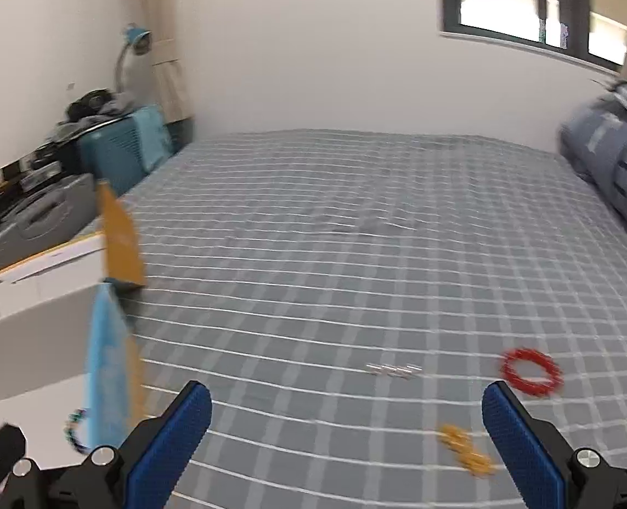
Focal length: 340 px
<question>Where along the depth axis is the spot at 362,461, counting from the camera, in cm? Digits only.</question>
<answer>25.3</answer>
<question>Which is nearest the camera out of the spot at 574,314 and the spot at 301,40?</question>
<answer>spot at 574,314</answer>
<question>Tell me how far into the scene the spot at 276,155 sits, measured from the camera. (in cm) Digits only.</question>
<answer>103.4</answer>
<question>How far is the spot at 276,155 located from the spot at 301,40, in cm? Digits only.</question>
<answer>44.5</answer>
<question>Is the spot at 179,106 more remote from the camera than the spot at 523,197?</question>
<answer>Yes.</answer>
